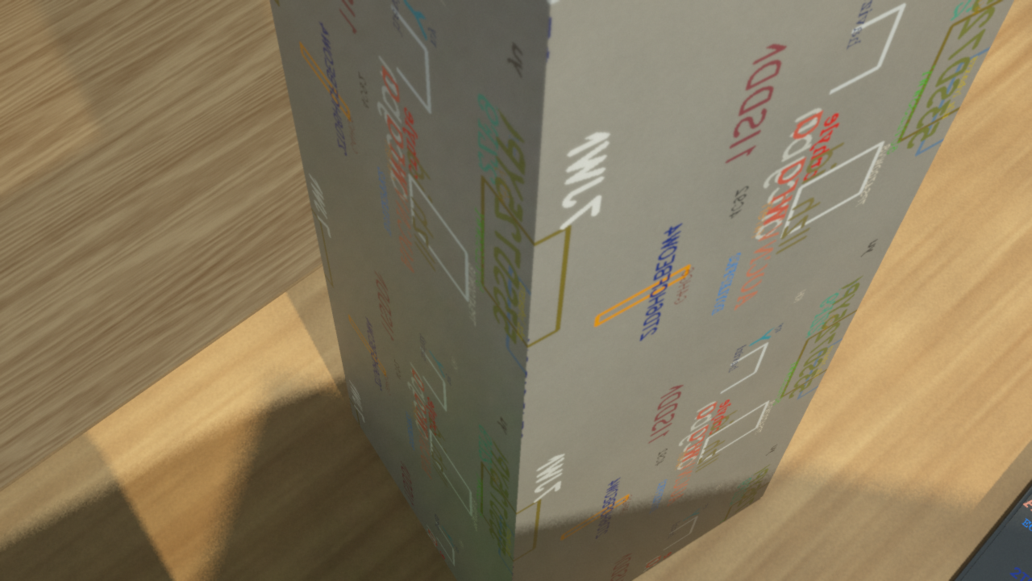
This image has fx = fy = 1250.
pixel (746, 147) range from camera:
154 mm
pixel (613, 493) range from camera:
236 mm
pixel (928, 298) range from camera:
347 mm
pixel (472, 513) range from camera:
246 mm
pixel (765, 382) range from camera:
237 mm
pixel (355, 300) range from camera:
248 mm
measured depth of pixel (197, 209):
1092 mm
